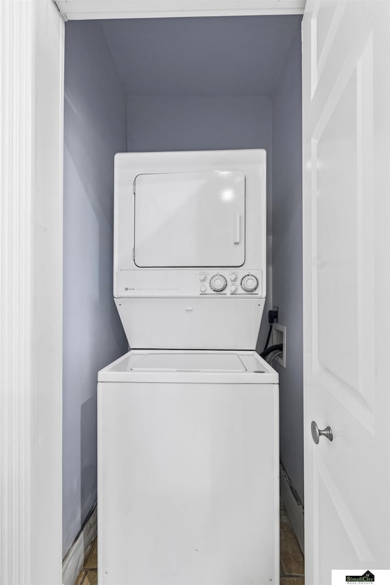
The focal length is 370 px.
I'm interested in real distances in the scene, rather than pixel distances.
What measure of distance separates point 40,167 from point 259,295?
1.16 meters

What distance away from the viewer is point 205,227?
1766 mm

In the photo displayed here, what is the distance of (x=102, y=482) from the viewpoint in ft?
4.45

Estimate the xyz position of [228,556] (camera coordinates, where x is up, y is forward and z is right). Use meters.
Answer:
(-0.96, 1.33, 0.12)

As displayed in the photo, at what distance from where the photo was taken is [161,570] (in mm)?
1343

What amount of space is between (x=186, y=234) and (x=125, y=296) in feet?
1.39

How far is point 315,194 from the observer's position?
89 centimetres

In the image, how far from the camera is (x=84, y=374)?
160cm

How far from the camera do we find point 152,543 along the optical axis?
1.34 metres

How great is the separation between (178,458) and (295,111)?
1706 millimetres

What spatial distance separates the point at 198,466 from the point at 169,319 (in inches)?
28.4

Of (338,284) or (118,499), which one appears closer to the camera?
(338,284)

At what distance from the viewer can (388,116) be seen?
0.49m

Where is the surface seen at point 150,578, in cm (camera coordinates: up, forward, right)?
(-105, 135, -16)

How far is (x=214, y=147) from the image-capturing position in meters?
2.53

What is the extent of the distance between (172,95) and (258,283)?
5.19ft

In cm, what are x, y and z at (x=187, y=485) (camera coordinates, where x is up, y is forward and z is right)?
(-71, 135, -3)

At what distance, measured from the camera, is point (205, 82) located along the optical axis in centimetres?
237

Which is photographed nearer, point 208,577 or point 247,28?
point 208,577

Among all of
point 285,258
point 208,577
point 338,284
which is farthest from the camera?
point 285,258

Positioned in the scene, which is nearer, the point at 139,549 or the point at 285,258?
the point at 139,549

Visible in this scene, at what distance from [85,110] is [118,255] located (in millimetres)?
664

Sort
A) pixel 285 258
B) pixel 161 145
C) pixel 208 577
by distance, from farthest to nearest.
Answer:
pixel 161 145
pixel 285 258
pixel 208 577
